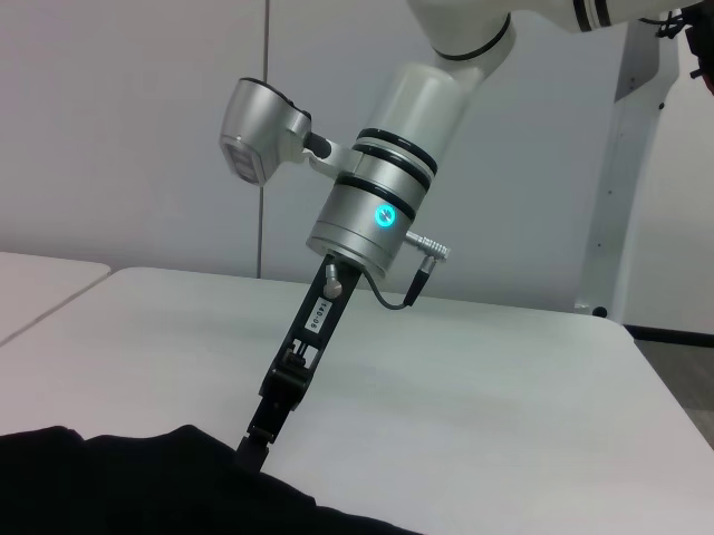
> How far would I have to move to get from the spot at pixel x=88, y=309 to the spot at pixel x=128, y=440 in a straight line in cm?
approximately 27.0 centimeters
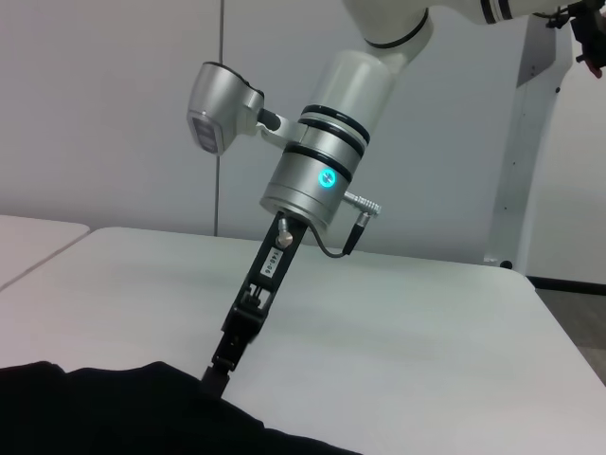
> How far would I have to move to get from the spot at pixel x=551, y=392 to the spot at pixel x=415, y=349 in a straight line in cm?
approximately 11.7 centimeters
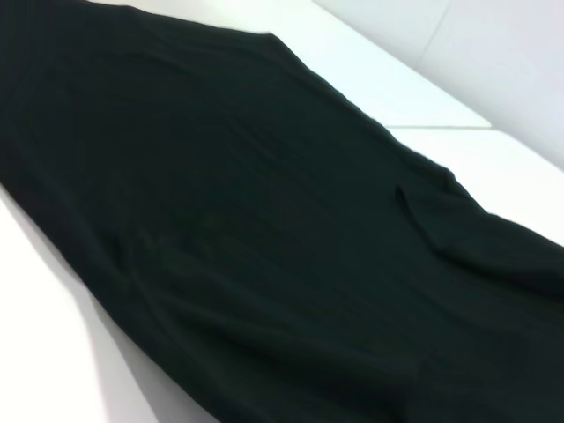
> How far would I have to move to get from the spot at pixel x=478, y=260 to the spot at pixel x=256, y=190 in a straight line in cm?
approximately 21.1 centimeters
